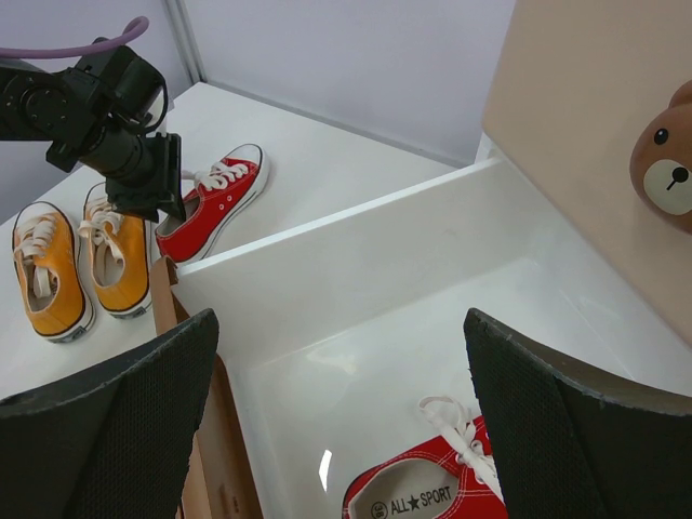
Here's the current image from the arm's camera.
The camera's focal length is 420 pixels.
Query: Which is at a greater distance from the camera, point <85, 159> or point <396, 185>?
Result: It would be point <396, 185>.
Query: Would point <323, 292> be farther from the viewpoint than point <376, 195>? Write 1 for yes and 0 for no.
Result: 0
Query: When you look at this photo, can you tell me which of the two, point <656, 140> or point <580, 221>, is positioned farther away from the camera that took it?
Result: Point <580, 221> is further away.
Query: From this vantage point, how far off is point <513, 102>?
Result: The depth is 27.8 centimetres.
Query: Compute the norm of the vector from point <85, 159> to point <513, 102>.
Result: Close to 38.8 centimetres.
Query: Point <580, 221> and point <376, 195>: distance?
Result: Around 44.9 centimetres, point to point.
